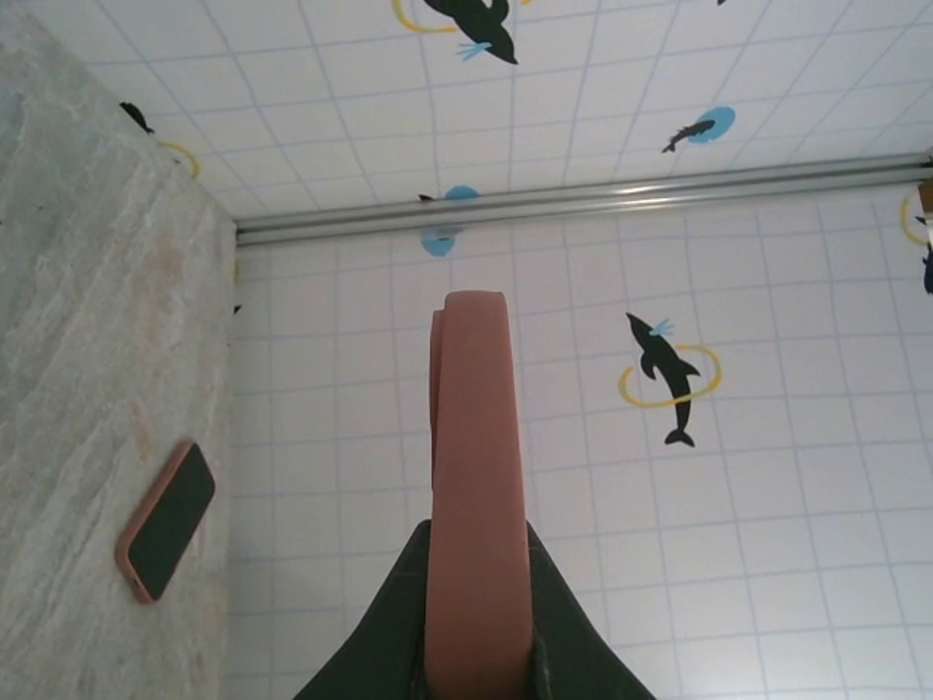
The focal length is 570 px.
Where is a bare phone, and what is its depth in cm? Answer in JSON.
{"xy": [156, 535], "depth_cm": 50.3}
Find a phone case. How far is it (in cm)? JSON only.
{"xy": [124, 565], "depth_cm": 46.5}
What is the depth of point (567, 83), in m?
0.585
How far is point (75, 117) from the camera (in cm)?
46.1
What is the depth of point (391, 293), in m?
0.797
